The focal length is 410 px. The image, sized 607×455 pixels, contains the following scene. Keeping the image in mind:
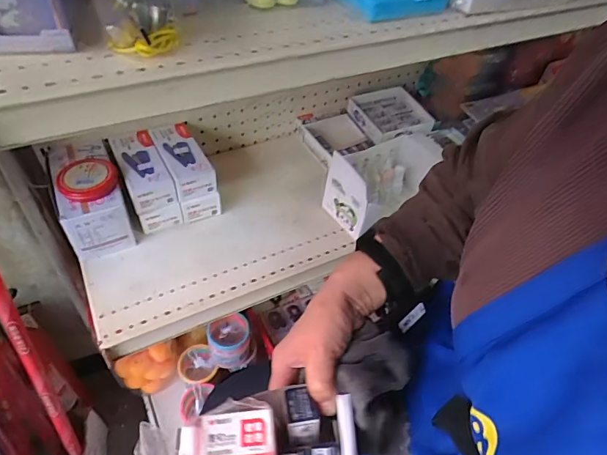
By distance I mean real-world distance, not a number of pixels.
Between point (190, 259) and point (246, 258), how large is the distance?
85 millimetres

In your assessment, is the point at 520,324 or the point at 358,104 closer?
the point at 520,324

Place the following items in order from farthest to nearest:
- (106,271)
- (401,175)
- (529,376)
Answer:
(401,175)
(106,271)
(529,376)

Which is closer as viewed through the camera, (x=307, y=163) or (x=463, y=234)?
(x=463, y=234)

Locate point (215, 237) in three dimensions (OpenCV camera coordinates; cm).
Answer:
(-13.7, 1.5, 63.4)

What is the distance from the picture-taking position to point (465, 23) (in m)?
0.415

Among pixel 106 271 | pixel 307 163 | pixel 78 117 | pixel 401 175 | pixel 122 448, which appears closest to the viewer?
pixel 78 117

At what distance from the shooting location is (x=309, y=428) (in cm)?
32.0

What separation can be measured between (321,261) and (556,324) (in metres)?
0.407

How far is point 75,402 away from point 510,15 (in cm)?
106.1

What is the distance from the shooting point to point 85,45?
1.046ft

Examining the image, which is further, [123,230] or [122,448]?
[122,448]

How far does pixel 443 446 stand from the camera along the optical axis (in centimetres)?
30.5

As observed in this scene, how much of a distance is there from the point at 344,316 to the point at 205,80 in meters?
0.227

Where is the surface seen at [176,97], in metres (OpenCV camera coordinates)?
(-0.096, -0.098, 0.308)

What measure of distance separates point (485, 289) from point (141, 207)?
46.8cm

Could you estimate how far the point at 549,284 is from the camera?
0.713 feet

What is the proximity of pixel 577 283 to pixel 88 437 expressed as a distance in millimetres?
958

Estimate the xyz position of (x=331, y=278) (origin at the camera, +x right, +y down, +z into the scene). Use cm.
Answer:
(2.6, 4.8, 37.9)

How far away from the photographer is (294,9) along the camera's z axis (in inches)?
15.43

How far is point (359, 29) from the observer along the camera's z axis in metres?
0.371

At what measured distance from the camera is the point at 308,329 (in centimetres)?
36.0

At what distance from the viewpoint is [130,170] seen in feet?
1.926
